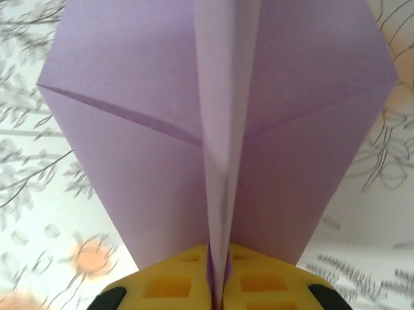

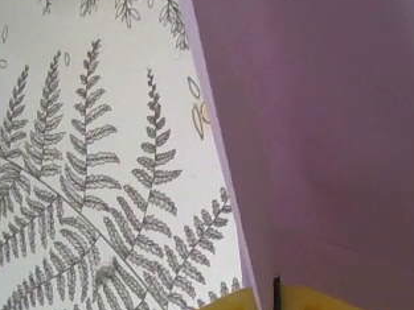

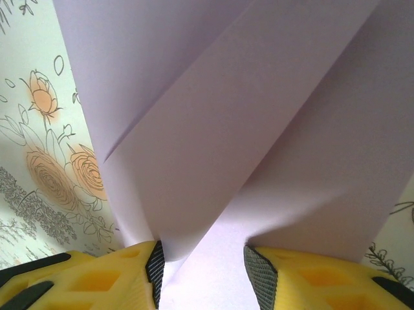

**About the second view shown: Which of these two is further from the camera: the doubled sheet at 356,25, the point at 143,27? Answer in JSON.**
{"result": "point at 143,27"}

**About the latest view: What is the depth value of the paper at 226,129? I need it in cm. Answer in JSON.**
{"result_cm": 6.8}

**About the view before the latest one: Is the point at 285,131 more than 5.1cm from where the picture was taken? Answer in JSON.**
{"result": true}

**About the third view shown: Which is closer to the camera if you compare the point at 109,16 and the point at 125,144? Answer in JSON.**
{"result": "point at 109,16"}

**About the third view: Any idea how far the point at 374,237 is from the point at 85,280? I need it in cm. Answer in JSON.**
{"result_cm": 7.7}

